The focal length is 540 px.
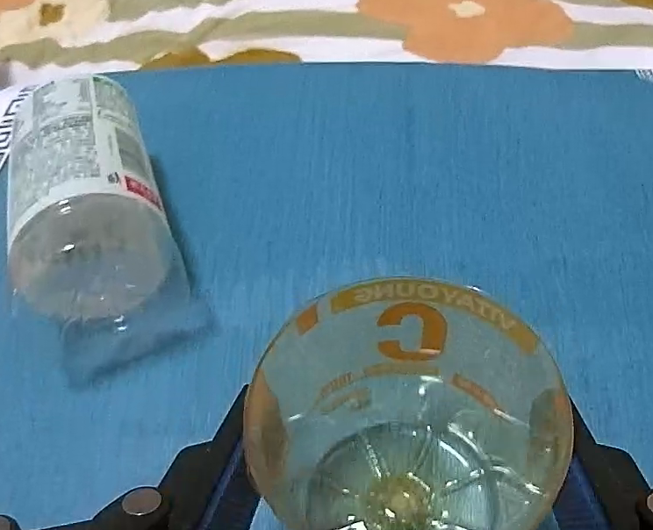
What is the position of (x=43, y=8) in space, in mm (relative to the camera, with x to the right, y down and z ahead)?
(-529, -452, 804)

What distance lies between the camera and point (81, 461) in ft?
0.560

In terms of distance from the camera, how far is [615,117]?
0.259 m

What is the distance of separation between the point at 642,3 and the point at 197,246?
81.9 centimetres

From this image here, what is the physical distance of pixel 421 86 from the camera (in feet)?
0.915

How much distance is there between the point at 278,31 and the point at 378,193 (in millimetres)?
518

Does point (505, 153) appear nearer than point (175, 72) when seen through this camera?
Yes

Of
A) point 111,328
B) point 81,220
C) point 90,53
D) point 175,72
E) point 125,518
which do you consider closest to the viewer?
point 125,518

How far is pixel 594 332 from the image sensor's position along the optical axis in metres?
0.185

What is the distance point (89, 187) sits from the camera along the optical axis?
0.164 meters

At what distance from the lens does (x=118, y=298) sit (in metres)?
0.188

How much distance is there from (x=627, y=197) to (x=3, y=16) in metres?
1.055

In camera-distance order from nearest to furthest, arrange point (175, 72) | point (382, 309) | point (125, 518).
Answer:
point (125, 518) → point (382, 309) → point (175, 72)

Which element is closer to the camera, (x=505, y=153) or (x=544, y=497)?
(x=544, y=497)

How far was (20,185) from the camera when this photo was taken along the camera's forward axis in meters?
0.169

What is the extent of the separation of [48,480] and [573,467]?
0.565 feet

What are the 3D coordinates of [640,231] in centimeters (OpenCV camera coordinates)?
(13.8, -1.5, 21.2)

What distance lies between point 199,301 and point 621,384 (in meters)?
0.162

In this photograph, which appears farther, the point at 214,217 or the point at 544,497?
the point at 214,217

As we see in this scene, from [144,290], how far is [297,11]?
0.608m

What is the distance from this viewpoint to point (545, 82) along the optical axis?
27.8 centimetres

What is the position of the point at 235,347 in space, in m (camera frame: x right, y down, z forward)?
(-0.033, 0.029, 0.194)

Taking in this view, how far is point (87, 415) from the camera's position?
0.594 ft
